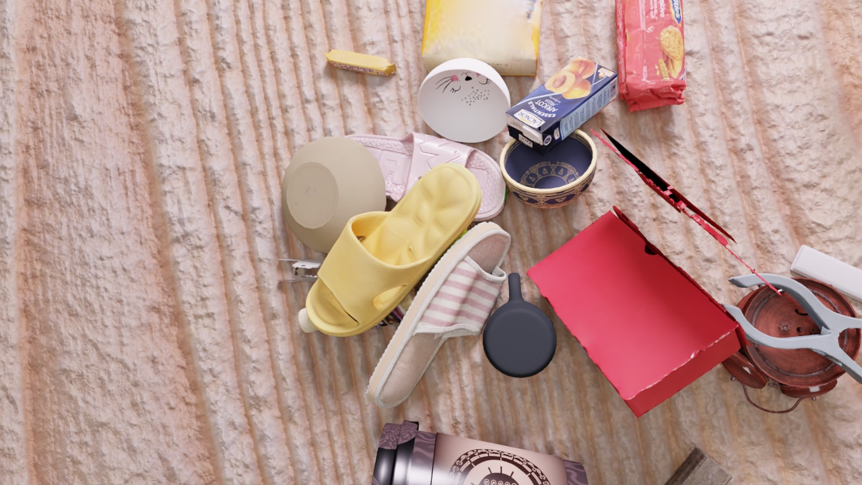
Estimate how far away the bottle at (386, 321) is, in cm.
78.0
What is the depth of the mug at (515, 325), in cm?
72.9
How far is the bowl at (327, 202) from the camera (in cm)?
77.4
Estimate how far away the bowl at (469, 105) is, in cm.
76.4
